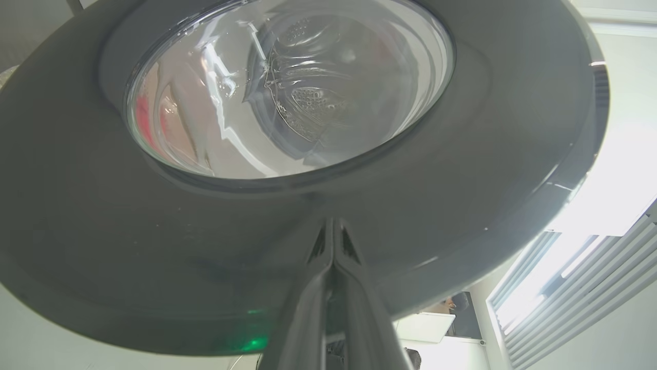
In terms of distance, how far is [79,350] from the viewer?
1.629 feet

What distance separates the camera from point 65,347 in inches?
18.21

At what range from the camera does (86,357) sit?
1.673 ft
